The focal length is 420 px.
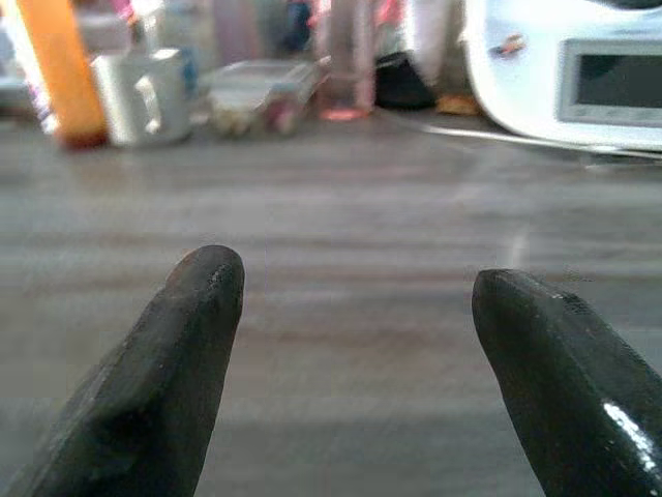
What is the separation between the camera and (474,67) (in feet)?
1.377

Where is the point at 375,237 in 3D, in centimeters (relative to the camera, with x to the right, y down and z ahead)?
(2.5, -0.5, 25.5)

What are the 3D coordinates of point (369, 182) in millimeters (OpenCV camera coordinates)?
(28, -49, 332)

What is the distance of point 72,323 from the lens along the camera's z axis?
0.623ft

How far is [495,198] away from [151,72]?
0.326m

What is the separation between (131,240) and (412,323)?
0.177 m

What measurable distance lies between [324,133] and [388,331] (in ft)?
1.046

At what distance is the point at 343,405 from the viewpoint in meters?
0.148

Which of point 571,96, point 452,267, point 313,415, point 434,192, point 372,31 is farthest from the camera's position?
point 372,31

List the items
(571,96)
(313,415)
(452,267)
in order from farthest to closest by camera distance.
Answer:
(571,96), (452,267), (313,415)

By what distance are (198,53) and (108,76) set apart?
14.6 centimetres

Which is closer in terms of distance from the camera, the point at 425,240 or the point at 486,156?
the point at 425,240

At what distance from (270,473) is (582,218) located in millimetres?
247

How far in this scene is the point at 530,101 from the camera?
391mm

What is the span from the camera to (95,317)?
0.193m

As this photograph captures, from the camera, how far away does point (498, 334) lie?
3.64 inches

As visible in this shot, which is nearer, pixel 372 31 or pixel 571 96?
pixel 571 96

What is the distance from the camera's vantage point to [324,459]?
13.2cm

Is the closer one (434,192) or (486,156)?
(434,192)

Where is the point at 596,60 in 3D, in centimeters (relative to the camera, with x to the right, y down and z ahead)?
(24.1, -16.9, 38.5)

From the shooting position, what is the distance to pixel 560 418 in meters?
0.067

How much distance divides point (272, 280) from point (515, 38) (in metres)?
0.355

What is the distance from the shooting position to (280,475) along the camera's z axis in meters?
0.127
